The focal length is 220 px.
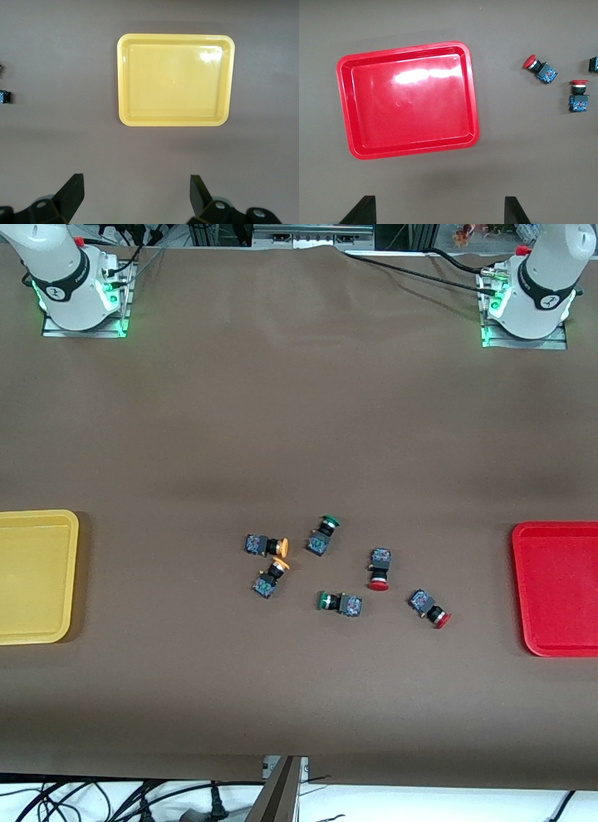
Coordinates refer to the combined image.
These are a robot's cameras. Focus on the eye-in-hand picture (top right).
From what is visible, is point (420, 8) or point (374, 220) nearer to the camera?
point (374, 220)

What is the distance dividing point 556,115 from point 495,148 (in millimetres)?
181

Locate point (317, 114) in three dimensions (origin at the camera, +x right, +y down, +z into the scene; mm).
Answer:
(-343, 5, 579)

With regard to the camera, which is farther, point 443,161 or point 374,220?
point 443,161

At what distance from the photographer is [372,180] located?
58.4 cm

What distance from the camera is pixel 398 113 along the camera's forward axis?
22.46 inches

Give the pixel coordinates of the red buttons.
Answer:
(541, 68)

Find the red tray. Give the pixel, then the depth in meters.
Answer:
(405, 50), 0.535 meters

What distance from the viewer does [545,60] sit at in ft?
1.818

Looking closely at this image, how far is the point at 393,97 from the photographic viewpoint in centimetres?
56.9

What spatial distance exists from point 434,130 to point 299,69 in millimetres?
385

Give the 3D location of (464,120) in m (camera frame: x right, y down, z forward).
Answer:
(0.041, 0.023, 0.566)

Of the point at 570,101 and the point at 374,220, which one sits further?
the point at 570,101

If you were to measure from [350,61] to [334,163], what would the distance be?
274 millimetres

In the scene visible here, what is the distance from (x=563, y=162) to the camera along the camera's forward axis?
56.6 centimetres

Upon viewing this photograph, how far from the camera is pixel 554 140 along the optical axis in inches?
22.19

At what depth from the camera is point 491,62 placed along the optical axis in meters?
0.558

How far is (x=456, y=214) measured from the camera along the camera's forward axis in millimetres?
582

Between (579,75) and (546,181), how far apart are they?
0.293m
